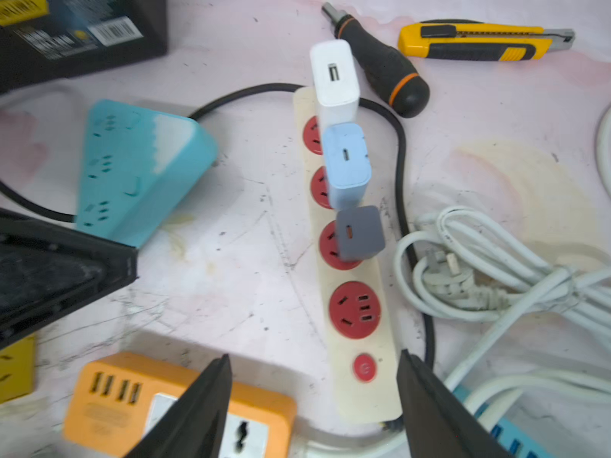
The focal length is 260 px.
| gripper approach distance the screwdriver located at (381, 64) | 20.7 centimeters |
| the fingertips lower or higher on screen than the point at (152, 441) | higher |
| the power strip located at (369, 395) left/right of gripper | right |
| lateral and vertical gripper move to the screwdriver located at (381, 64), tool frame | 6.1 centimeters to the right / 10.5 centimeters up |
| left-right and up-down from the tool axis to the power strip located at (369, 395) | 3.8 centimeters to the right / 8.5 centimeters down |
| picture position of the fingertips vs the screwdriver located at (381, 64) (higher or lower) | lower |
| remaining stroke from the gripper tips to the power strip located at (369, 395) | 4.4 centimeters |
